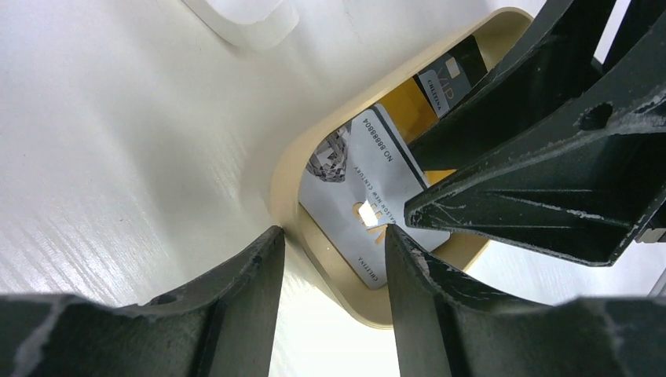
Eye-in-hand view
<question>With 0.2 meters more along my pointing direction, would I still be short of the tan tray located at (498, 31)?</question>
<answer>no</answer>
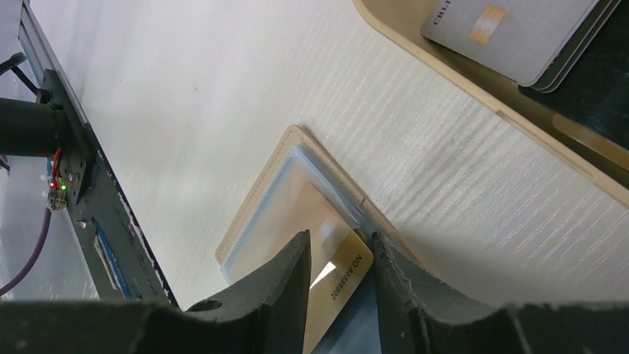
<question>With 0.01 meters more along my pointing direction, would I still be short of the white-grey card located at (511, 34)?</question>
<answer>yes</answer>
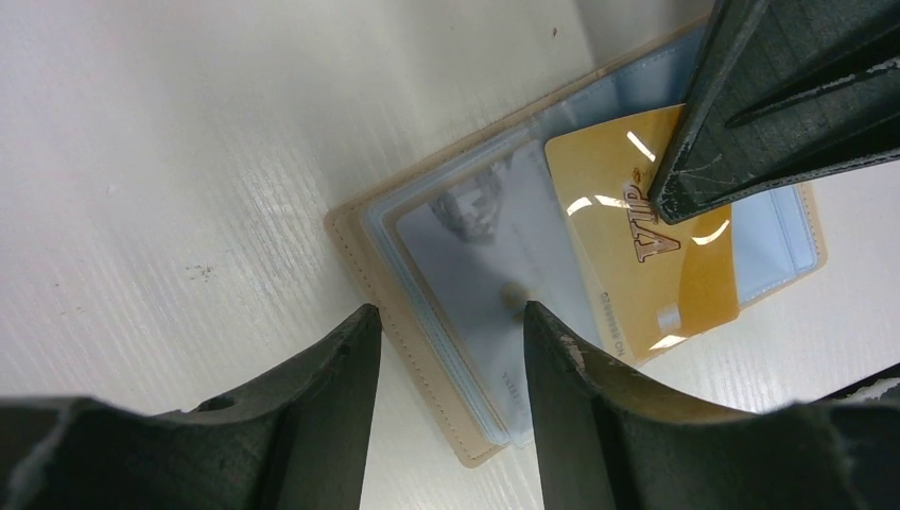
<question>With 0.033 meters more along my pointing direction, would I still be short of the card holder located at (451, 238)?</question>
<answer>no</answer>
